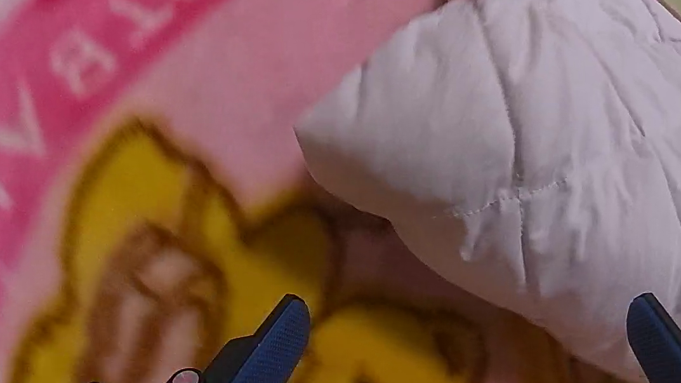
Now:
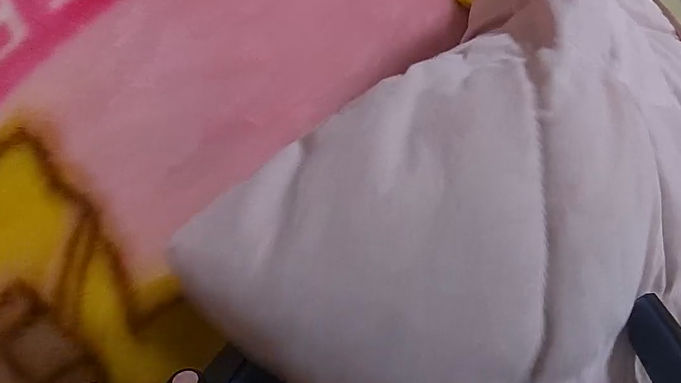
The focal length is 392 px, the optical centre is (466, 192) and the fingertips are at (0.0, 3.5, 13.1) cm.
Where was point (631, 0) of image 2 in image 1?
out of view
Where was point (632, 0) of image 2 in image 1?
out of view
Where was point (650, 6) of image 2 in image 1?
out of view
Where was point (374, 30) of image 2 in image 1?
[378, 24]
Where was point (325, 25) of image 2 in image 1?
[342, 26]
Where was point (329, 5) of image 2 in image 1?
[341, 12]
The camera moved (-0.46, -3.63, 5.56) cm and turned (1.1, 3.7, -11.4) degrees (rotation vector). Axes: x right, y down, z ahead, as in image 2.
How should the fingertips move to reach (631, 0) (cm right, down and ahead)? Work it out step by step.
Same point in image 1: out of view, so can't triangulate
Estimated depth ~ 22.0 cm
Right of the camera ~ 10.9 cm
Down from the camera ~ -12.6 cm
Offset = (right, down, depth) - fingertips = (10.9, -12.6, 22.0) - (0.0, 3.5, 13.1) = (10.9, -16.1, 8.9) cm
If I closed now, would that point be between the fingertips? no
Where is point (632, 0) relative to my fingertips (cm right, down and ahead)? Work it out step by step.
Same point in image 1: out of view, so can't triangulate
Estimated depth ~ 22.1 cm
Right of the camera ~ 11.0 cm
Down from the camera ~ -12.7 cm
Offset = (right, down, depth) - fingertips = (11.0, -12.7, 22.1) - (0.0, 3.5, 13.1) = (11.0, -16.2, 9.0) cm
If I closed now, would that point be between the fingertips? no
